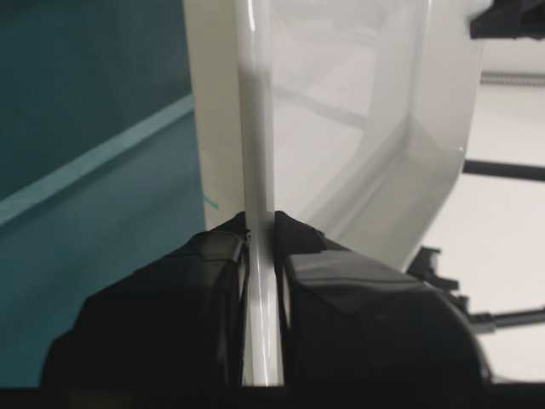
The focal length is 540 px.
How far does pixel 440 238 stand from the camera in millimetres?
1440

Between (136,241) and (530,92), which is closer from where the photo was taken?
(136,241)

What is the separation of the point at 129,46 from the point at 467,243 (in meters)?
1.278

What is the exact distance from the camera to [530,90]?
1.179 metres

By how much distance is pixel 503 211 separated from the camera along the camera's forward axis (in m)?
1.319

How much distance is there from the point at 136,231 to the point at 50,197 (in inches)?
2.49

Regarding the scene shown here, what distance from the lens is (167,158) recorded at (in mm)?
339

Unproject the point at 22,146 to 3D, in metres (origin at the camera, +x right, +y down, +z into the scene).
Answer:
(-0.116, -0.027, 0.262)

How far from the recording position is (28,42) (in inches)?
9.95

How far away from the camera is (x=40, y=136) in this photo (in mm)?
269

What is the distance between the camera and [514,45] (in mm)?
1156

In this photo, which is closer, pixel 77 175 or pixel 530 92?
pixel 77 175

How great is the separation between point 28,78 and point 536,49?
3.774 ft

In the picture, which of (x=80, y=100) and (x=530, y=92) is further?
(x=530, y=92)

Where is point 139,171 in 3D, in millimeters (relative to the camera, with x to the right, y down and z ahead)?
(-73, -17, 321)

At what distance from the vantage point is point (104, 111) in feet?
0.965

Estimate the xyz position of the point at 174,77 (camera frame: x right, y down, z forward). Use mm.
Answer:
(-53, -76, 332)

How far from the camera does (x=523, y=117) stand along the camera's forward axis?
121.1cm

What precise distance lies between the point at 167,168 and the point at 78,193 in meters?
0.065

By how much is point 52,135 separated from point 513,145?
3.929ft

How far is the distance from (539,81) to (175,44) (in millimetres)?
1069
